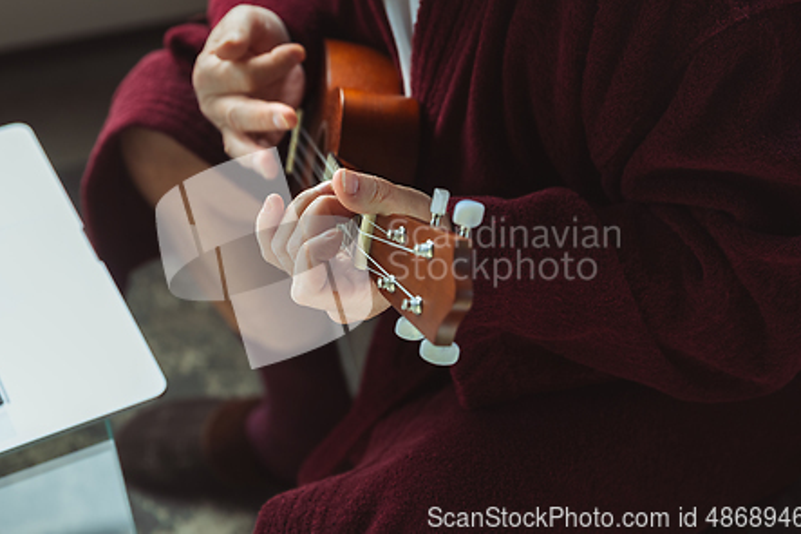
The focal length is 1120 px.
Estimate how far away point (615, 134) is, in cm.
82.4
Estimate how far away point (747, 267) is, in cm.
80.8
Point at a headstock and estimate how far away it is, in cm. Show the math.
Location: (424, 272)
Opposite edges: (436, 190), (440, 364)
Size in the image = √((440 - 436)² + (364 - 190)²) = 174 px
Actual size ≈ 10.9 cm
Distance = focal length · actual size / size in the image = 1120 · 10.9 / 174 = 70.2 cm
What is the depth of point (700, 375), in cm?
89.5
